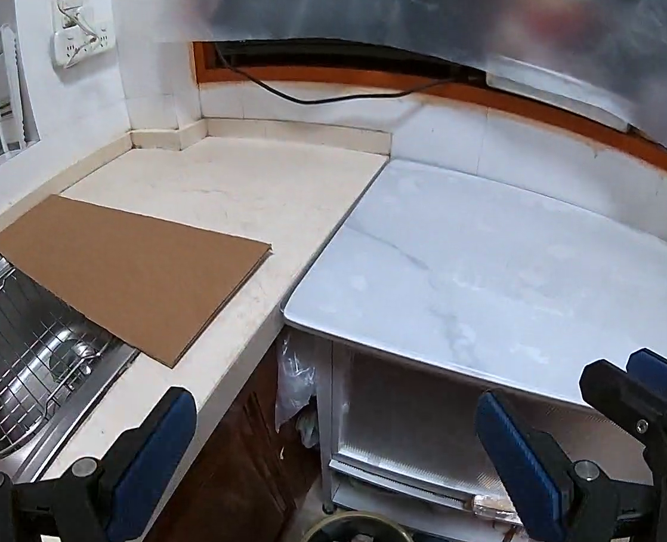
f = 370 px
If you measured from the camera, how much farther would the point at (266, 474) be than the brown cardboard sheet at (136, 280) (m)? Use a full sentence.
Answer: The difference in camera distance, the point at (266, 474) minus the brown cardboard sheet at (136, 280), is 0.143 m.
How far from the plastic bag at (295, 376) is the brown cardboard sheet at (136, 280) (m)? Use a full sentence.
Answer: The brown cardboard sheet at (136, 280) and the plastic bag at (295, 376) sit about 0.199 m from each other.
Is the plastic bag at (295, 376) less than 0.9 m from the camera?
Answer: yes
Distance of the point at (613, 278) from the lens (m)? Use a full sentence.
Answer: In this image, the depth of the point at (613, 278) is roughly 0.369 m.
